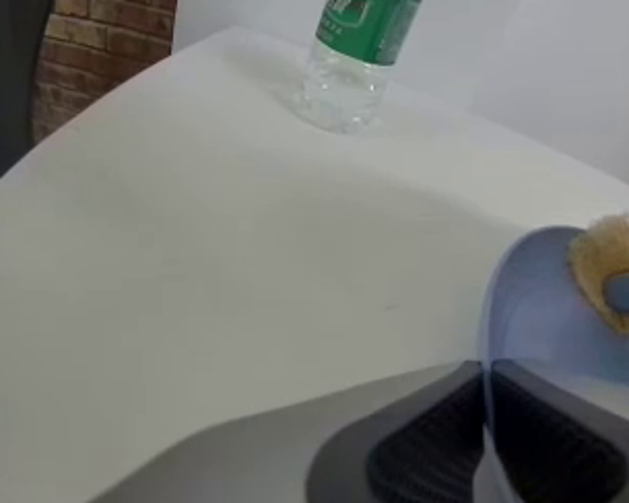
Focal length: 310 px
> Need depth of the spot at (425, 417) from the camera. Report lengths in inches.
2.7 in.
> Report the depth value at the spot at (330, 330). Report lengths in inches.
5.7 in.
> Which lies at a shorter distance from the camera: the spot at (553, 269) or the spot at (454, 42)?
The spot at (553, 269).
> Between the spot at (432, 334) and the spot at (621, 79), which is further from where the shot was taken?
The spot at (621, 79).
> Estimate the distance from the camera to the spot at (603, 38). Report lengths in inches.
12.7 in.
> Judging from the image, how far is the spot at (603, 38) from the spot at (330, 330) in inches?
27.1 in.
